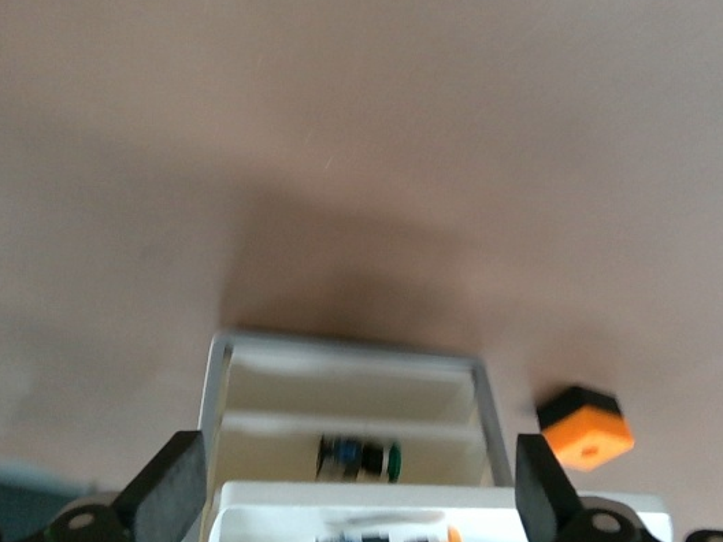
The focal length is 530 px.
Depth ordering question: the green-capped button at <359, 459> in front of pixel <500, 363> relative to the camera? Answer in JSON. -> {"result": true}
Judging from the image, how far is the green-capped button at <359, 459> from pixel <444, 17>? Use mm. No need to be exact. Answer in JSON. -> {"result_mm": 382}
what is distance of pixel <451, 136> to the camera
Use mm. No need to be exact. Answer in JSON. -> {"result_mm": 368}
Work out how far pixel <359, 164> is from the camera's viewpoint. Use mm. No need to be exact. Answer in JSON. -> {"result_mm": 386}
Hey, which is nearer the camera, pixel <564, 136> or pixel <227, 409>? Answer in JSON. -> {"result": "pixel <564, 136>"}
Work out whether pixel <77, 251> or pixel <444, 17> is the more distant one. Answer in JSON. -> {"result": "pixel <77, 251>"}
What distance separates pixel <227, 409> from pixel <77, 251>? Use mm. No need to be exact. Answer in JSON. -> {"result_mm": 195}
